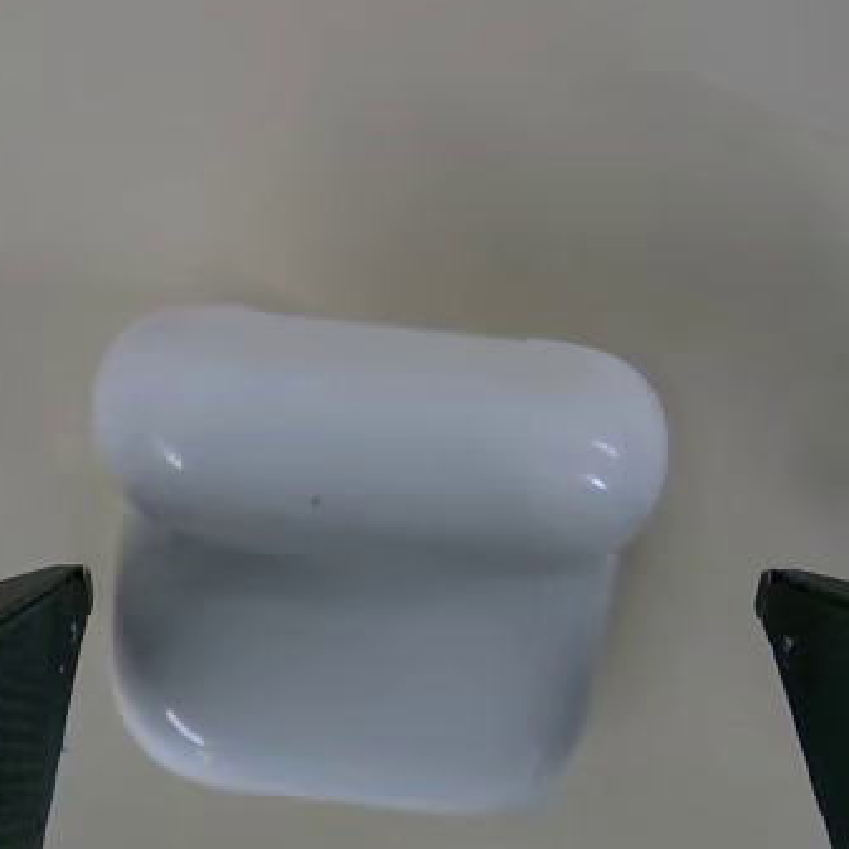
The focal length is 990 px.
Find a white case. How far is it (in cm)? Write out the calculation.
Location: (381, 578)
Opposite edges: (125, 537), (613, 590)
Apparent span = sqrt((613 - 125)^2 + (590 - 537)^2) = 491 px
Real span: about 4.9 cm
Distance = focal length * real span / apparent span = 990 * 4.9 / 491 = 9.9 cm
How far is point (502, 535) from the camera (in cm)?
9.7
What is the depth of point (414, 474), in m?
0.10
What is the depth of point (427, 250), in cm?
9.8
